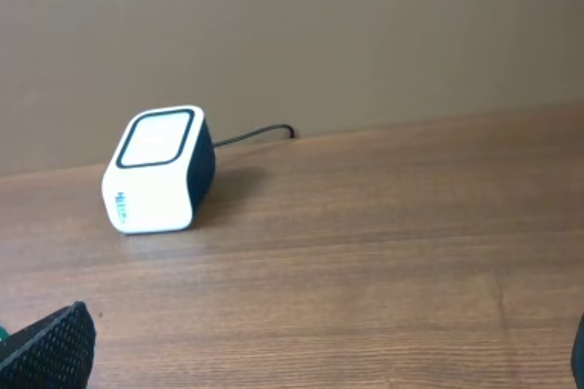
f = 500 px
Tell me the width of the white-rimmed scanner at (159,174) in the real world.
approx. 0.107 meters
